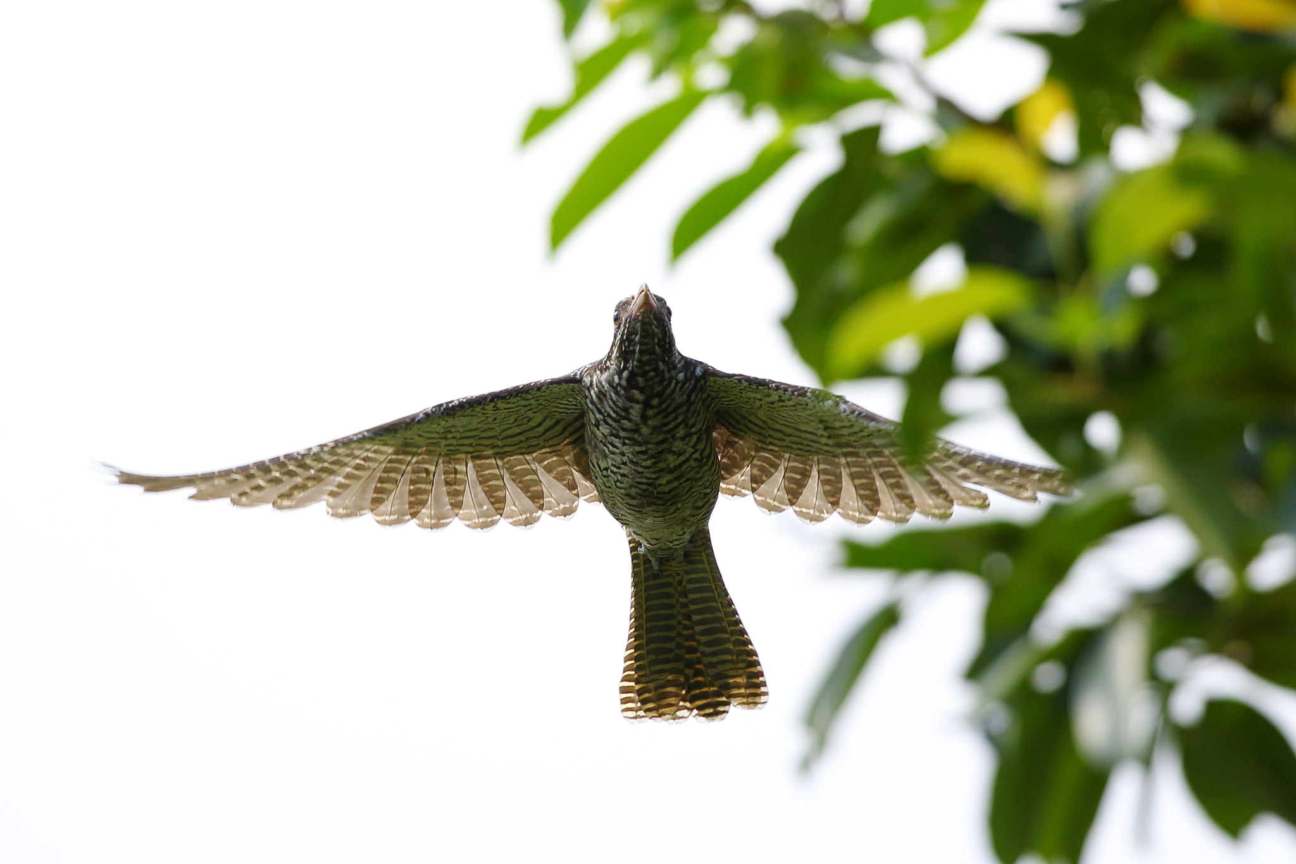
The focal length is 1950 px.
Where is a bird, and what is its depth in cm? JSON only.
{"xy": [643, 480], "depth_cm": 107.9}
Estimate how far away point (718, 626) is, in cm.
118.1
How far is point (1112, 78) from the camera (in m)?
0.559
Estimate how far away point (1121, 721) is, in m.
0.535
